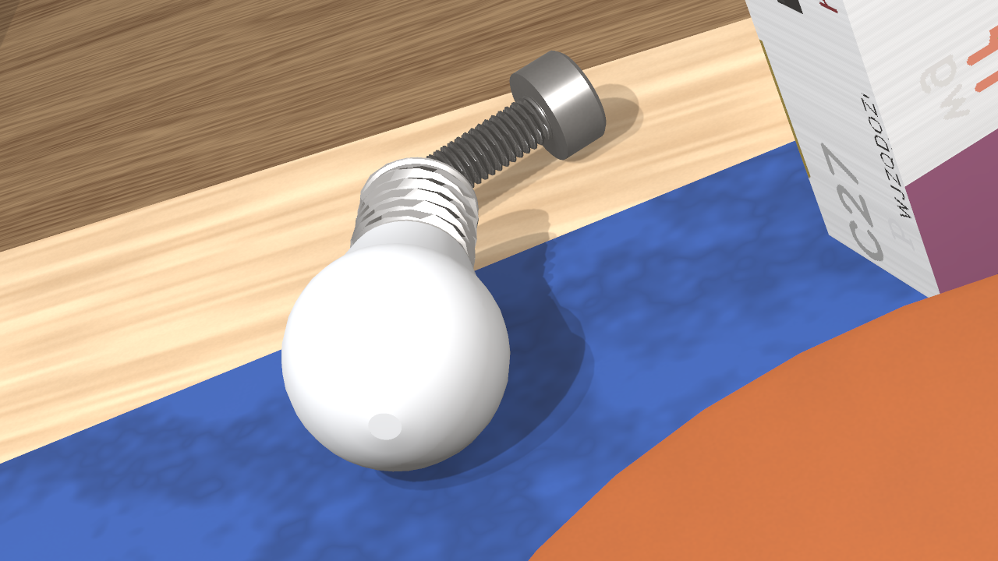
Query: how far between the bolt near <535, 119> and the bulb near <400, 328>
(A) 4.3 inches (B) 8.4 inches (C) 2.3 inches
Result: A
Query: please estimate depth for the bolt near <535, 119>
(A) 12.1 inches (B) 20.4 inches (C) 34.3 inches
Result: B
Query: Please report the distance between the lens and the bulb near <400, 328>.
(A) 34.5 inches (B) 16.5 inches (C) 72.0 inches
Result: B
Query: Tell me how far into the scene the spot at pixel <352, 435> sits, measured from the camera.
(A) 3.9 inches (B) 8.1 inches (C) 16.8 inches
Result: C
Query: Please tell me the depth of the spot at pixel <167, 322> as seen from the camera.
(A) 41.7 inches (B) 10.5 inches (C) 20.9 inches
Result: C
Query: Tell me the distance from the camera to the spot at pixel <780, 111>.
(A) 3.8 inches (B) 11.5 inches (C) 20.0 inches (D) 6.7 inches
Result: C
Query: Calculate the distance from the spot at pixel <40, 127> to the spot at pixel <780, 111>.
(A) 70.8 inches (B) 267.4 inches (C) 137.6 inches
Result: A
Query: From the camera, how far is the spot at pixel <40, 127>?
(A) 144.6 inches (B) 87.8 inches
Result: B
